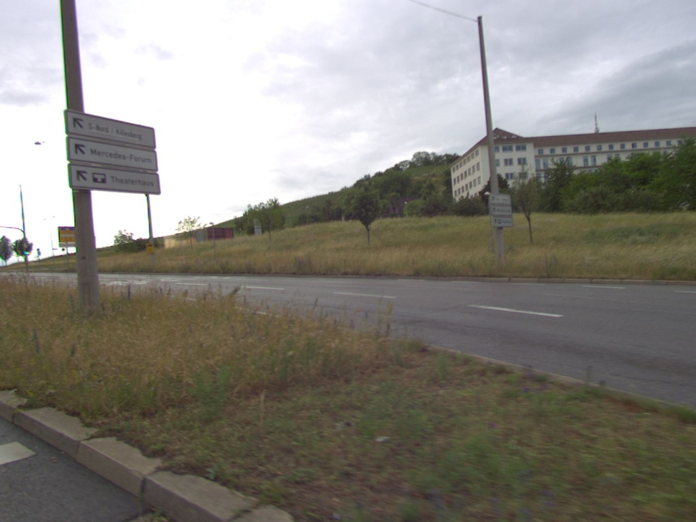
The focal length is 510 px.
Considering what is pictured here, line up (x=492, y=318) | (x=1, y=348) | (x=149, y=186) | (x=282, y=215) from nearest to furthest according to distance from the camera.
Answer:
(x=1, y=348)
(x=492, y=318)
(x=149, y=186)
(x=282, y=215)

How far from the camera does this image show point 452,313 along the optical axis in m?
10.8

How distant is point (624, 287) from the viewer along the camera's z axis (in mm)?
15730

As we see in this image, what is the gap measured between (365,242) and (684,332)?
1561 inches

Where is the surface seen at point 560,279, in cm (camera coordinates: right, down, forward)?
(813, 68, 1951)

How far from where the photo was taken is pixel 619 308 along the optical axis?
1049 cm

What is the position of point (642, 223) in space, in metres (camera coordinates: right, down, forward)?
(22.38, -2.73, 38.63)

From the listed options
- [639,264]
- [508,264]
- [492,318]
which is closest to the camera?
[492,318]

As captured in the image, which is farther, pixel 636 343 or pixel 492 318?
pixel 492 318

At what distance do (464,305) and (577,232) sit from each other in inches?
1152

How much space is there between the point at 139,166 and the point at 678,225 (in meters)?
34.0

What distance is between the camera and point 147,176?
11.5 m

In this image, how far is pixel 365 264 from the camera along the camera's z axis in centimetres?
2742

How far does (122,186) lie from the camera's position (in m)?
11.0

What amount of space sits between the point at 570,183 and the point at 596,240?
40.4m

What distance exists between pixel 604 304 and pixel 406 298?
503 cm

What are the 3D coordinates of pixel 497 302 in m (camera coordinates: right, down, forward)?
(3.60, 0.96, 12.30)

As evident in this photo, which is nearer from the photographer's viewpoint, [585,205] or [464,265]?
[464,265]

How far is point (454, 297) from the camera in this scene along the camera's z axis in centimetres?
1374

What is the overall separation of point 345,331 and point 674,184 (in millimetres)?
68128

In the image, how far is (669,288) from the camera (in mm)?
14899

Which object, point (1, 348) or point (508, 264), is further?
point (508, 264)

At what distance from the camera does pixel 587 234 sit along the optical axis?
35204 mm
